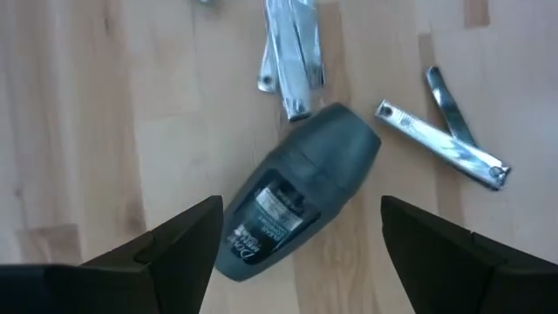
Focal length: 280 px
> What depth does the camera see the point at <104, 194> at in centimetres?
It's 17.9 centimeters away.
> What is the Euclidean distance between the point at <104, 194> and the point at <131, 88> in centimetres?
Around 7.0 centimeters.
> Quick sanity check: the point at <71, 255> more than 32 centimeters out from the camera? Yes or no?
No
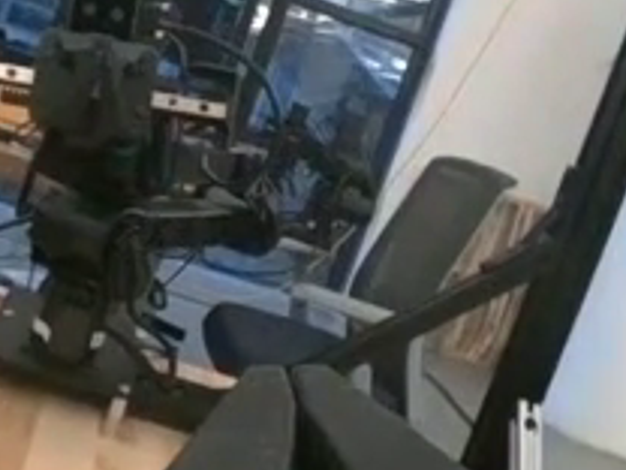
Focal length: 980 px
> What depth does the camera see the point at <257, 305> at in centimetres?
It's 260.1 centimeters away.
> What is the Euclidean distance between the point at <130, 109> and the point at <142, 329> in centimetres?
Around 23.9 centimeters.
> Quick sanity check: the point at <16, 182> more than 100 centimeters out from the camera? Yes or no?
Yes
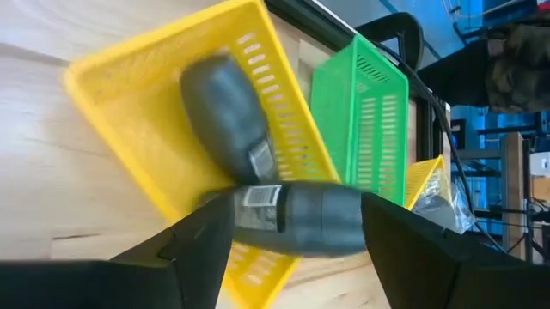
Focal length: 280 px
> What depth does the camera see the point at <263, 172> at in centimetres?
It's 18.9 centimeters away.
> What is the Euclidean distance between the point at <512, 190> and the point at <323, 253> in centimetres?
Around 159.1 centimeters.
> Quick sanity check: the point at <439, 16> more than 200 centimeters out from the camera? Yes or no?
Yes
